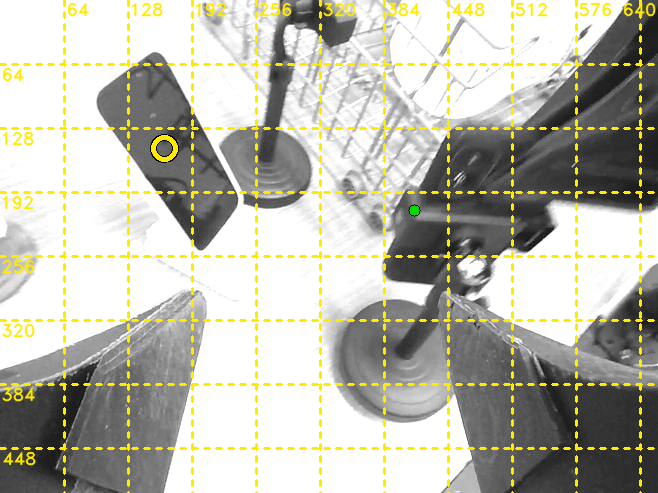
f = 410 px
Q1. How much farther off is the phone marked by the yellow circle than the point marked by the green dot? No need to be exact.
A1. around 67 millimetres

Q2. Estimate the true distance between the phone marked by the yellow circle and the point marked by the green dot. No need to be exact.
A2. around 185 millimetres

